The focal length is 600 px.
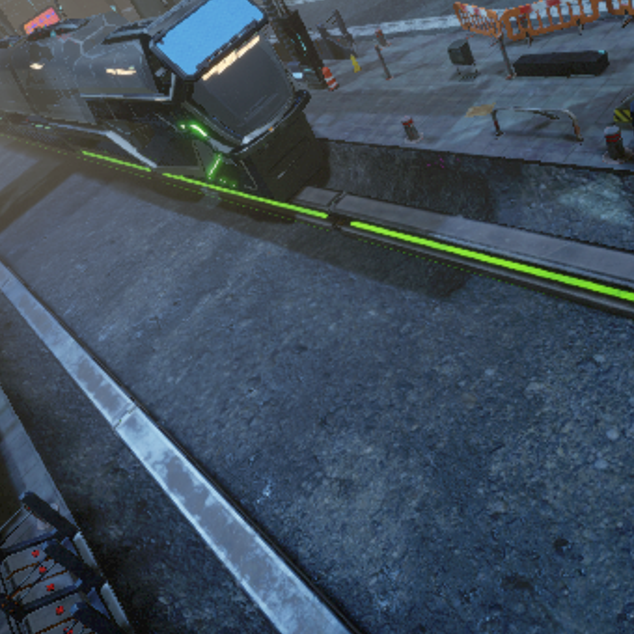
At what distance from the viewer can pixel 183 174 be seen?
1682cm

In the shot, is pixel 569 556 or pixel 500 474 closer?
pixel 569 556

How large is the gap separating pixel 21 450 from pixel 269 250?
7.14 meters

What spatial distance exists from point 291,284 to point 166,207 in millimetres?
7602

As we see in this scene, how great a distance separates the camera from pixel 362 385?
1111 centimetres

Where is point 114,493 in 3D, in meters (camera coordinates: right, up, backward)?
(-3.80, -3.17, -11.36)

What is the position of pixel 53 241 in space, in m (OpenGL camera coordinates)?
(-10.09, 2.87, -21.47)

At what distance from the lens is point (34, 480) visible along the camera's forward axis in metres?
11.3

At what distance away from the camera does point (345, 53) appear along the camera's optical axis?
1822cm

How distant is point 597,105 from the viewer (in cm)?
1174

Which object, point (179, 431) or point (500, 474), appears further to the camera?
point (179, 431)

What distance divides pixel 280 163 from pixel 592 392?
8.21 metres

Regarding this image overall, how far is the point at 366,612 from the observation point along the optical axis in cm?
869

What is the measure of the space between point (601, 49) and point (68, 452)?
14079 millimetres

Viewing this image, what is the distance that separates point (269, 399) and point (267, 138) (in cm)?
573

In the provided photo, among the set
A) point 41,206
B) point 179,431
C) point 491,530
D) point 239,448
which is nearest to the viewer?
point 491,530

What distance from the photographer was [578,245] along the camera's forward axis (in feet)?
33.5

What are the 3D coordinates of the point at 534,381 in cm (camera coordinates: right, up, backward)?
(318, -85, -985)

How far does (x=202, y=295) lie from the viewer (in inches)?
589

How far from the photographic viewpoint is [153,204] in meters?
19.9

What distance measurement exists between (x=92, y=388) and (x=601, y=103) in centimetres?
1190

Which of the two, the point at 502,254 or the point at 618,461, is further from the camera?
the point at 502,254

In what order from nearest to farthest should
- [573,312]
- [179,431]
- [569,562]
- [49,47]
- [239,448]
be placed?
[569,562] → [573,312] → [239,448] → [179,431] → [49,47]
